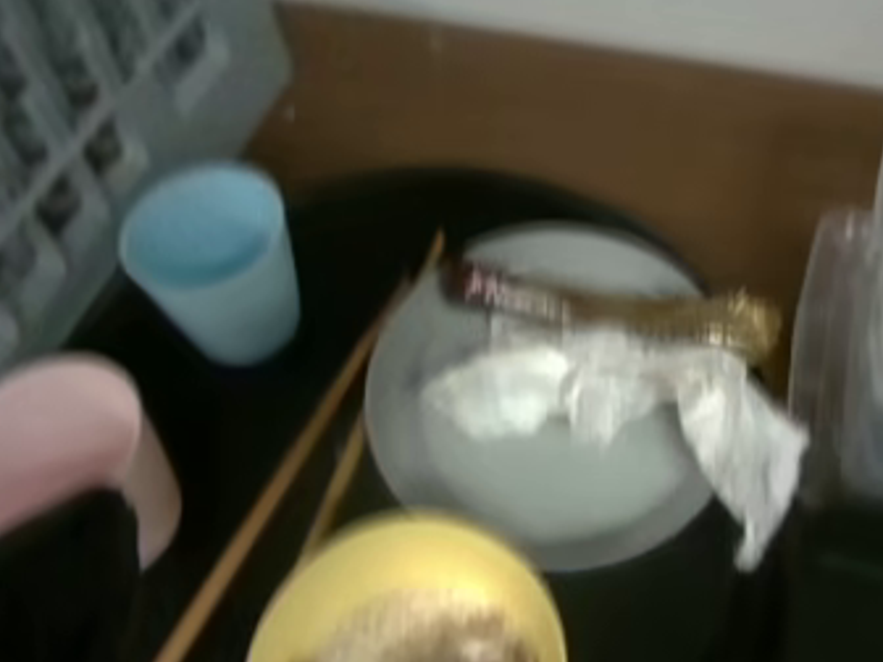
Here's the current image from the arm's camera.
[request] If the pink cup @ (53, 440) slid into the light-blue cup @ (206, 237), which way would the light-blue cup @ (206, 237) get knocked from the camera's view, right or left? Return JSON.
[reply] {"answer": "right"}
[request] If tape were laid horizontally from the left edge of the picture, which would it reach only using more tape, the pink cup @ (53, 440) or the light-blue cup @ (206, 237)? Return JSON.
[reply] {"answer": "the light-blue cup"}
